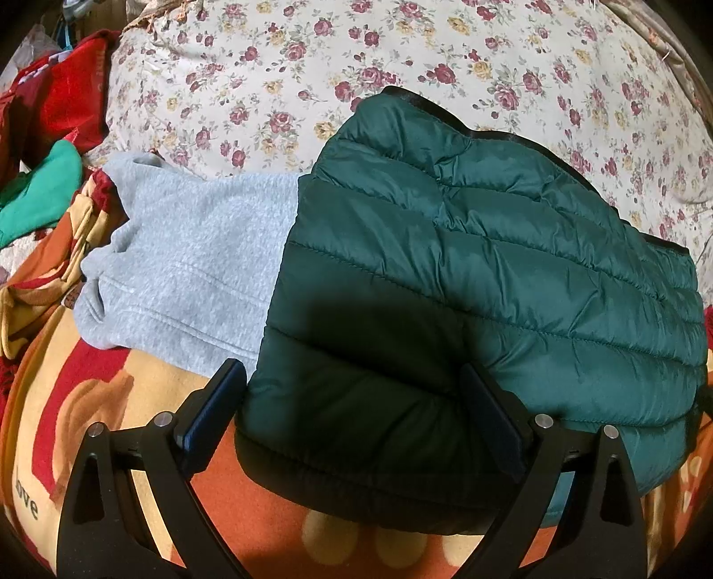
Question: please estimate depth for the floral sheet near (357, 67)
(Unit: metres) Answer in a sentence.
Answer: Seen from the camera, the floral sheet near (357, 67) lies at a depth of 0.227 metres.

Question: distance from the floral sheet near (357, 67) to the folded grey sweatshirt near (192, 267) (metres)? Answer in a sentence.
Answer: Between the floral sheet near (357, 67) and the folded grey sweatshirt near (192, 267), the distance is 0.263 metres.

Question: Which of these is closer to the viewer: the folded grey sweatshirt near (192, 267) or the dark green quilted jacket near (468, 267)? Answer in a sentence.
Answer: Of the two, the folded grey sweatshirt near (192, 267) and the dark green quilted jacket near (468, 267), the one nearest the camera is the dark green quilted jacket.

